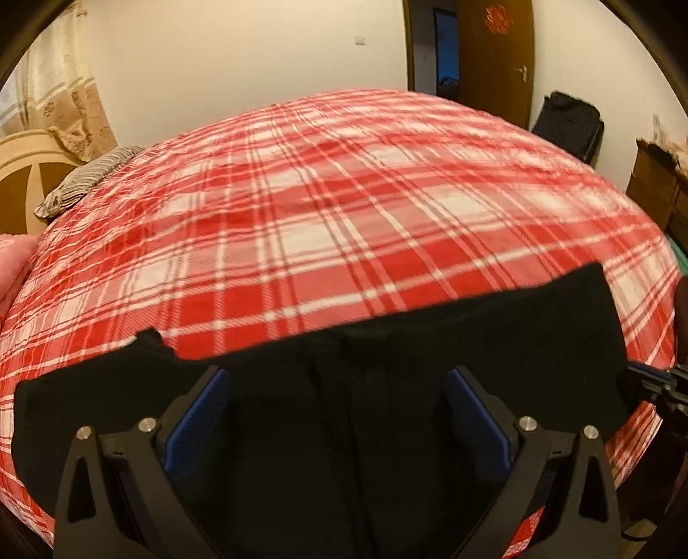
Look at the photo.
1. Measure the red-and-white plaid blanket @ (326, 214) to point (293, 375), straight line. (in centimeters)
about 18.1 cm
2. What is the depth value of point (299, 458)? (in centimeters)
about 11.9 cm
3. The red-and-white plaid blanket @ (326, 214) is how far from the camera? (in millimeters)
about 269 mm
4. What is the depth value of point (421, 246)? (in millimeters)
about 217 mm
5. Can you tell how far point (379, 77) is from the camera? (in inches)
about 66.9 in
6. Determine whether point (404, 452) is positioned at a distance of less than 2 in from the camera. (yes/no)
no
